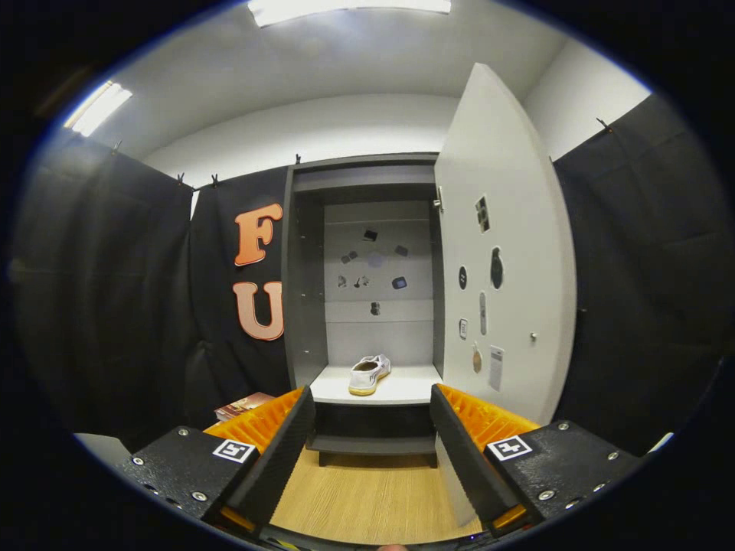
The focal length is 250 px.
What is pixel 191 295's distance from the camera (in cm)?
109.6

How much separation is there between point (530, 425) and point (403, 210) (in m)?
0.81

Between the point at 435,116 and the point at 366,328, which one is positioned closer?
the point at 366,328

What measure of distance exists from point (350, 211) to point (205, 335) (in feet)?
3.30

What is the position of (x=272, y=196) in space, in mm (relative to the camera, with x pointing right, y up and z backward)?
(-452, 433, -1079)

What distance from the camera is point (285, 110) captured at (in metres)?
1.34

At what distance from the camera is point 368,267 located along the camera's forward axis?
817 mm

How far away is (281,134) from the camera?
130.8cm

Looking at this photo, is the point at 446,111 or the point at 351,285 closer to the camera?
the point at 351,285

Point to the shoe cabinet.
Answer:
[306,306]

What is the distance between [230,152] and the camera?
1.33 m

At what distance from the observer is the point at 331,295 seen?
823 millimetres

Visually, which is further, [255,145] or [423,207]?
[255,145]

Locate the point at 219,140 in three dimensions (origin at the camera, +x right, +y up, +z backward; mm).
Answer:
(-1109, 1168, -1365)

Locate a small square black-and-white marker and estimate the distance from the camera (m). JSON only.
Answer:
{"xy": [234, 451], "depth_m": 0.061}

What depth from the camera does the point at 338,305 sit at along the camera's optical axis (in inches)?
32.17

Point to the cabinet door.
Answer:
(514, 229)

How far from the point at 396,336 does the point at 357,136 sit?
125.3cm

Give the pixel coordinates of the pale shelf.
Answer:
(406, 389)

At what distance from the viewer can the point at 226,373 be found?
1046 mm

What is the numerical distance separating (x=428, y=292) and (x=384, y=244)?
0.752 feet
